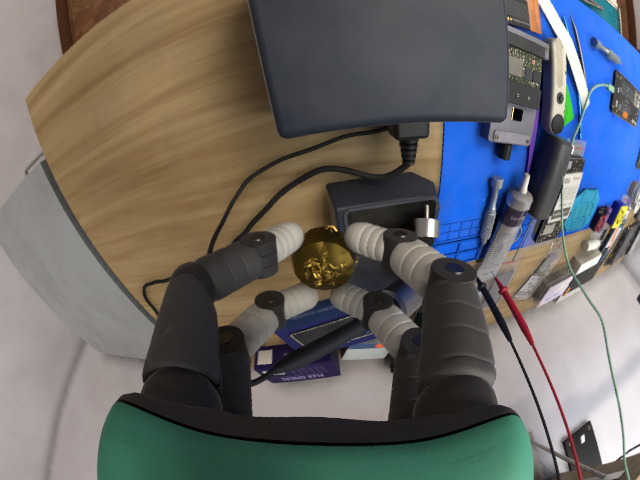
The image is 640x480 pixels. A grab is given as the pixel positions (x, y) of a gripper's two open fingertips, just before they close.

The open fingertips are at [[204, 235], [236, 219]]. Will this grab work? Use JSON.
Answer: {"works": true}

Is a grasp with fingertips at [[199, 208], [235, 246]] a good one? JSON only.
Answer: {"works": true}

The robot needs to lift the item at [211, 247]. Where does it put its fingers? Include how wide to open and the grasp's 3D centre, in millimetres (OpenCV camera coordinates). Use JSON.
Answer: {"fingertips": [[200, 239], [241, 213]], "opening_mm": 53, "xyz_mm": [-89, -12, 206]}

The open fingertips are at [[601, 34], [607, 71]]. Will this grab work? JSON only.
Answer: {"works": true}

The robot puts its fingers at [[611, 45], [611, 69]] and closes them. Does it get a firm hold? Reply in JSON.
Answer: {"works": true}

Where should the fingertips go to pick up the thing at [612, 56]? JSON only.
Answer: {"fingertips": [[603, 61], [604, 41]]}

